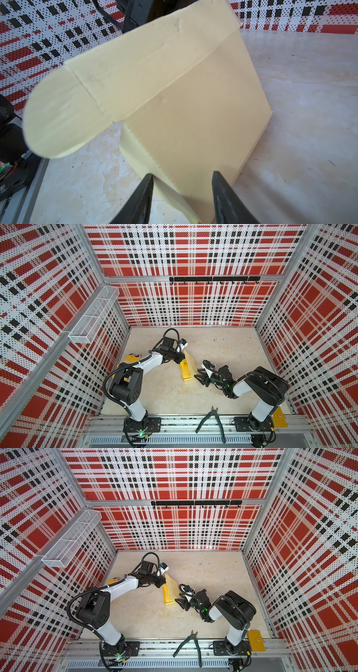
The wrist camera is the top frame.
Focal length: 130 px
To line the gripper up with the box at (x=184, y=97), it should move 4 mm to the right and 51 mm up.
The gripper's remaining advance to be level with the box at (x=184, y=97) is 30 mm.
